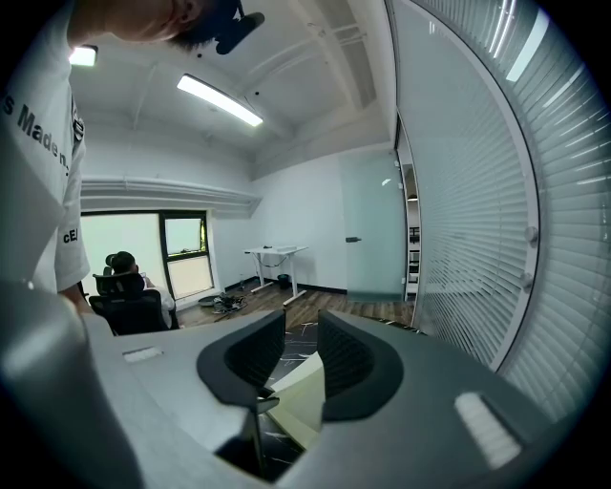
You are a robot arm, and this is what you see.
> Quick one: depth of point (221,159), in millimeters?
That's 2580 millimeters.
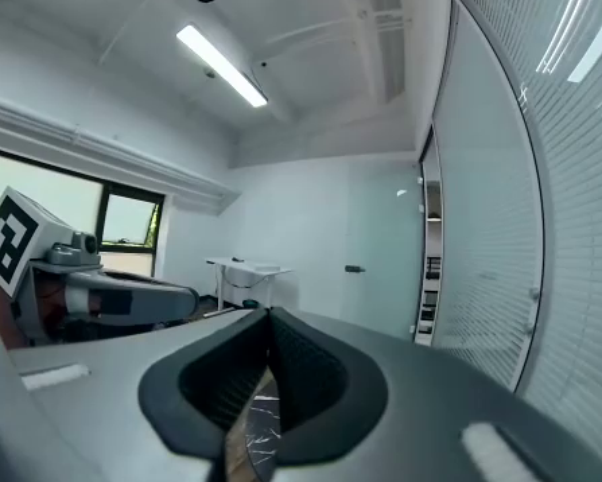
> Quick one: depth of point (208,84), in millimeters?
That's 2079 millimeters.
